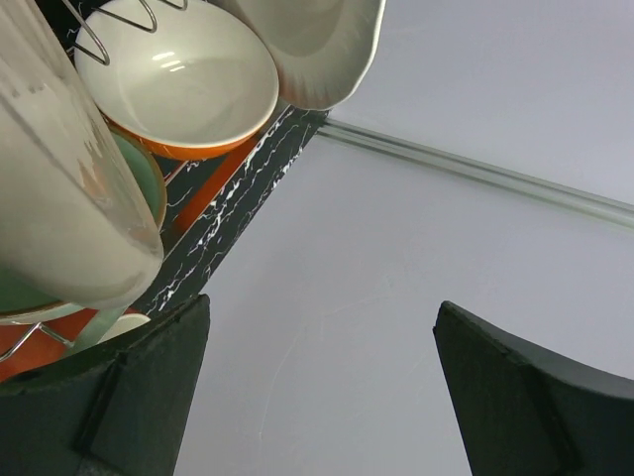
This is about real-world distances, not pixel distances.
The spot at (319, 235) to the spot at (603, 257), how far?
40.7 cm.
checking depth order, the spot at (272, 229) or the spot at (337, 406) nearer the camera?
The spot at (337, 406).
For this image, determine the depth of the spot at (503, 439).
8.9 cm.
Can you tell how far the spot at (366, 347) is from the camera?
49.8 cm.
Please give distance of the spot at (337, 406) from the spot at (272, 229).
26.7 cm.
